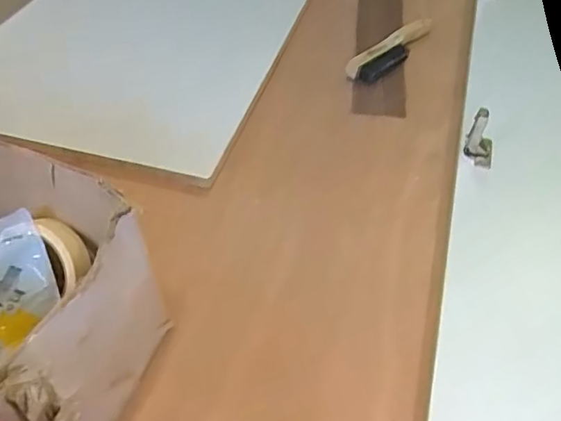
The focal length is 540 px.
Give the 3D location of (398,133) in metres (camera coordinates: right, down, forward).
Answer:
(0.179, -0.116, 0.821)

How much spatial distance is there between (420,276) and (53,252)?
1.275 ft

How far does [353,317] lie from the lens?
0.572 meters

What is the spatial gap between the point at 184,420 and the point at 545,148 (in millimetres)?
640

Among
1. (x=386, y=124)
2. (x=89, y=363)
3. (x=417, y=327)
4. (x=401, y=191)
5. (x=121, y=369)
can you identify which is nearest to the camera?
(x=89, y=363)

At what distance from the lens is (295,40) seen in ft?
3.162

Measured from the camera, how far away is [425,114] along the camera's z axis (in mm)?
837

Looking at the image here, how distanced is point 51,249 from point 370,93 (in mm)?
575

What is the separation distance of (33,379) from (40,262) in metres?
0.159

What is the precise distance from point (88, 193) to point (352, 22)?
71.0cm

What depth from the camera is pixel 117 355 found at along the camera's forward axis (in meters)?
0.468

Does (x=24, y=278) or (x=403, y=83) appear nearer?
(x=24, y=278)

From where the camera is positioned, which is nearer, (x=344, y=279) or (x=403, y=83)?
(x=344, y=279)

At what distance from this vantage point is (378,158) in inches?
30.84

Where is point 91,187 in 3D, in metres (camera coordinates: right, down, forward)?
(-0.164, -0.020, 0.473)

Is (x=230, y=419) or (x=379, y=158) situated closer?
(x=230, y=419)

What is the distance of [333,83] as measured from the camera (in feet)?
2.986

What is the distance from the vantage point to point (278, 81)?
87.3 cm

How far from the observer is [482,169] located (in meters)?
0.741

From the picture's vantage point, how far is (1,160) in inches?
19.93

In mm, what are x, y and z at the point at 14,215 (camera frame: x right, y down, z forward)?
(-245, 5, 500)

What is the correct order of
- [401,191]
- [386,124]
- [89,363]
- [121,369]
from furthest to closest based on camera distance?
[386,124], [401,191], [121,369], [89,363]

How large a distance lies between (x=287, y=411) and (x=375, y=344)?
0.368 ft
